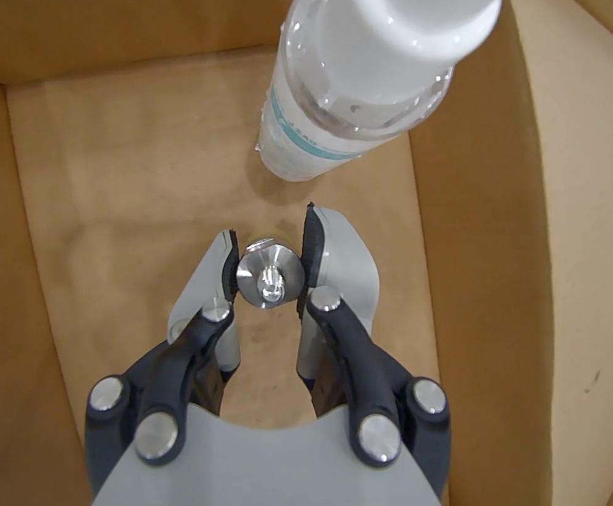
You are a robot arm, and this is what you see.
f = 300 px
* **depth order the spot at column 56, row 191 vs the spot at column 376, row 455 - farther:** the spot at column 56, row 191
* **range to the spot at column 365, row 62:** 4.8 centimetres
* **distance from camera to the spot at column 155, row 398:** 6.3 centimetres
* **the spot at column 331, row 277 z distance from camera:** 10.1 centimetres
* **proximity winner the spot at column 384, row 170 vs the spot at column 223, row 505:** the spot at column 223, row 505
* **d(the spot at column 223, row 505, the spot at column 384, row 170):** 15.6 centimetres
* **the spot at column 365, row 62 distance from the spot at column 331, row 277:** 6.6 centimetres
